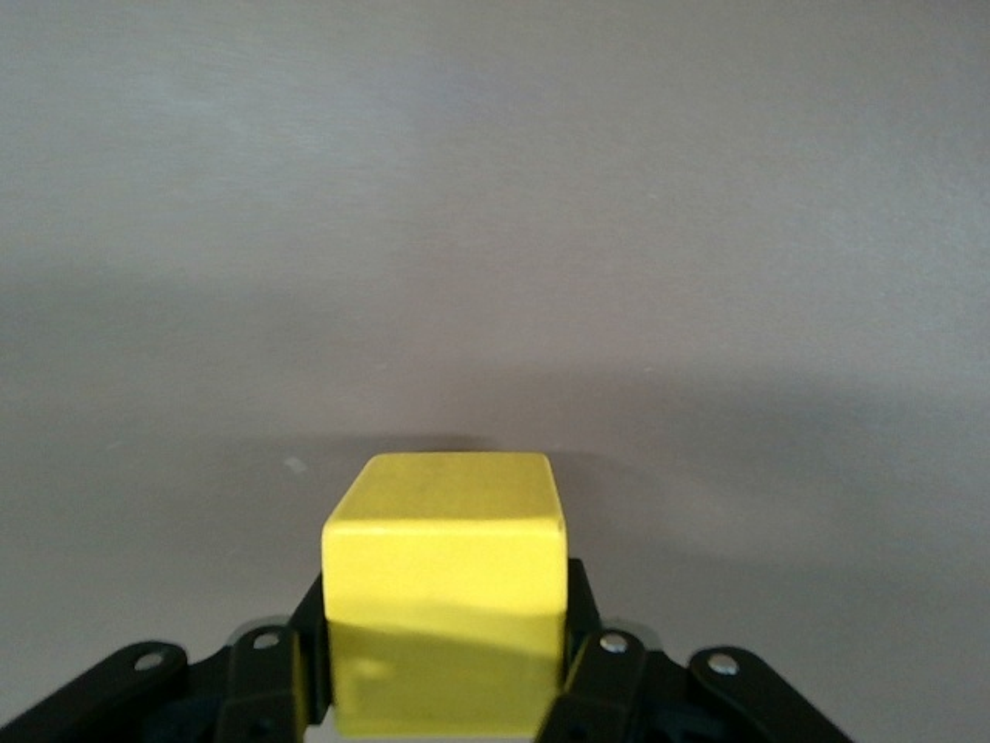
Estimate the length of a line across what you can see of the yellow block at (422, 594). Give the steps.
True size ≈ 4.9 cm
Edges: (325, 594), (565, 594)
Apparent size = 565 - 325 = 240 px
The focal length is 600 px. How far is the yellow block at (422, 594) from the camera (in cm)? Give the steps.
Distance = focal length · true size / apparent size = 600 · 4.9 / 240 = 12.2 cm
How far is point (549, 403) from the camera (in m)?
0.190
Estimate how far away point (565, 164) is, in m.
0.177
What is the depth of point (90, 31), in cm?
17.5
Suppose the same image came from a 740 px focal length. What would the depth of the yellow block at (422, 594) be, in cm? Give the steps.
Distance = focal length · true size / apparent size = 740 · 4.9 / 240 = 15.1 cm
